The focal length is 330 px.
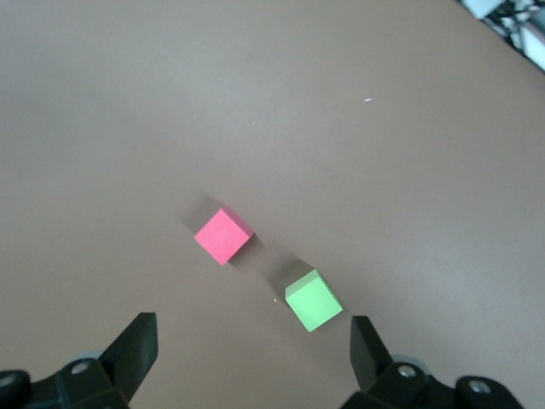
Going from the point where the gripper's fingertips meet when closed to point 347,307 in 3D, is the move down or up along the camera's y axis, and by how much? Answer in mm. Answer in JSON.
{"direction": "down", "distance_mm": 98}

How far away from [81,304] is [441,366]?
0.61 metres

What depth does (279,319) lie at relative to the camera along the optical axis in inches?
21.31

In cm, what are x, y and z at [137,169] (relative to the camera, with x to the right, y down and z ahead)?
(-22.5, -6.4, 53.7)

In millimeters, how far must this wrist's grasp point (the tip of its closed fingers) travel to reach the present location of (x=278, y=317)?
395

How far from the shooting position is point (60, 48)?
0.53 m

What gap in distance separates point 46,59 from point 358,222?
0.57 metres

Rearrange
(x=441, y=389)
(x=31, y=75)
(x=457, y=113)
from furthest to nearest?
(x=31, y=75)
(x=457, y=113)
(x=441, y=389)

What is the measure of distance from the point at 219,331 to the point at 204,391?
0.359 ft

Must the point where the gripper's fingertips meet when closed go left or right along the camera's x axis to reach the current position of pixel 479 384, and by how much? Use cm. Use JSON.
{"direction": "right", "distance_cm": 7.0}

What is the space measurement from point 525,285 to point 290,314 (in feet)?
1.23

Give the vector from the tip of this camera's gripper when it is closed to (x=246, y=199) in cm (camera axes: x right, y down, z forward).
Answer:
(-3.6, -7.6, 36.6)

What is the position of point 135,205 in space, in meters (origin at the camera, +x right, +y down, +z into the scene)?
(-0.229, -0.004, 0.541)

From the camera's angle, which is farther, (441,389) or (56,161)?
(56,161)

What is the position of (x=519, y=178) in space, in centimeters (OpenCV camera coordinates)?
(37.8, -4.6, 50.5)

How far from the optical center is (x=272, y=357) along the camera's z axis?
1.793 feet

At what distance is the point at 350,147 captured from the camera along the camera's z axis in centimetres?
51.5

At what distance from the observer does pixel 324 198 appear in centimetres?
52.3

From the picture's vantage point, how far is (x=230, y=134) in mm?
524

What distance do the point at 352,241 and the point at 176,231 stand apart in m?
0.29

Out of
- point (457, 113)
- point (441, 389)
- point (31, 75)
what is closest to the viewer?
point (441, 389)

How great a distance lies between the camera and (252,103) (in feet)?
1.70

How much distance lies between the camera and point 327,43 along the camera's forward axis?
506mm

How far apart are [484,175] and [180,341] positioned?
0.56m

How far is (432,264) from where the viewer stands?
1.710ft

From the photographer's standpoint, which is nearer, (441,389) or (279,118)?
(441,389)
